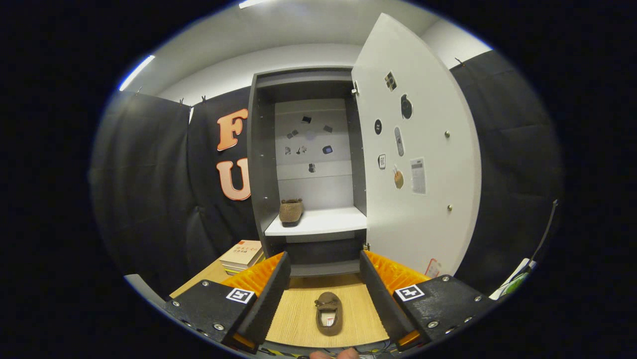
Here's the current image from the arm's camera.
**Question:** Find an open door and give the pixel.
**Answer:** 423,150

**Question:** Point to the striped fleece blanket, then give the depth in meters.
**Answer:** No striped fleece blanket in view.

